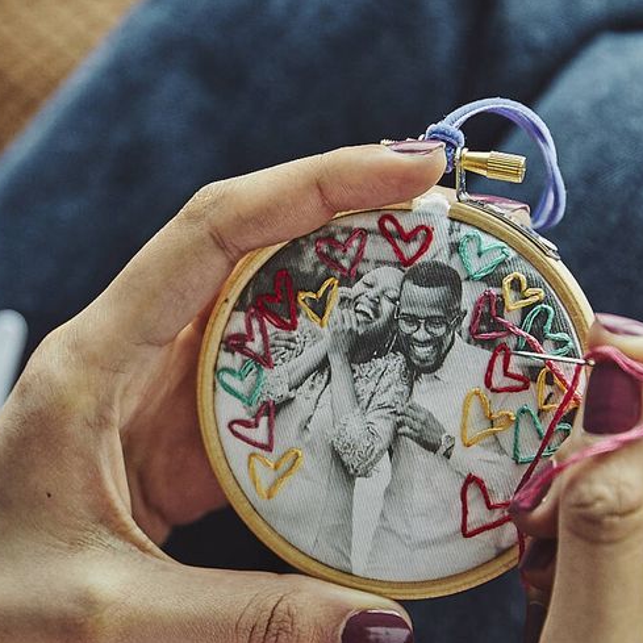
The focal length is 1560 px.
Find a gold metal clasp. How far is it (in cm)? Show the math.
Position in the image: (495, 165)
Edge pixels: (460, 158), (523, 170)
Span in the image = √((523 - 460)² + (170 - 158)²) = 64 px
Physical span ≈ 1.3 cm
Depth = focal length · physical span / span in the image = 1560 · 1.3 / 64 = 31.7 cm
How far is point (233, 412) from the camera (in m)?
0.339
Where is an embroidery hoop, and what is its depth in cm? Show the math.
Position in the image: (245, 275)
Edge pixels: (261, 539), (517, 204)
Span in the image = √((517 - 261)² + (539 - 204)²) = 422 px
Physical span ≈ 9.0 cm
Depth = focal length · physical span / span in the image = 1560 · 9.0 / 422 = 33.3 cm
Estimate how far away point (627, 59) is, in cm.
40.9
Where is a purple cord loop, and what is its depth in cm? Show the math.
Position in the image: (533, 129)
Edge pixels: (459, 108), (566, 196)
Span in the image = √((566 - 459)² + (196 - 108)²) = 139 px
Physical span ≈ 2.9 cm
Depth = focal length · physical span / span in the image = 1560 · 2.9 / 139 = 32.5 cm
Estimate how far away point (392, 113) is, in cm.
42.7
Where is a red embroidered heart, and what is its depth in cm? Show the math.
Position in the image: (487, 505)
Edge pixels: (468, 475), (485, 531)
Span in the image = √((485 - 468)² + (531 - 475)²) = 59 px
Physical span ≈ 1.3 cm
Depth = focal length · physical span / span in the image = 1560 · 1.3 / 59 = 34.4 cm
